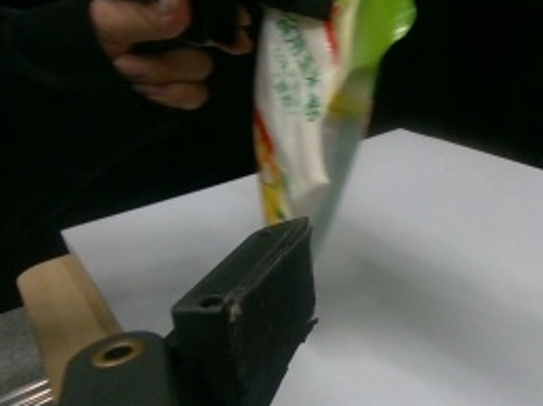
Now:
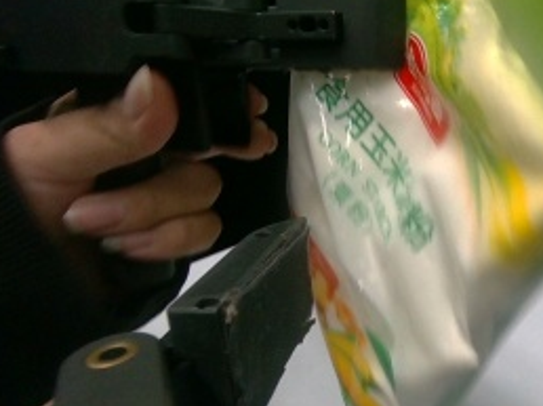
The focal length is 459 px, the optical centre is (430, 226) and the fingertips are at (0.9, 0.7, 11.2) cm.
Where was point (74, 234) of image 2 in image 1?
[118, 74]
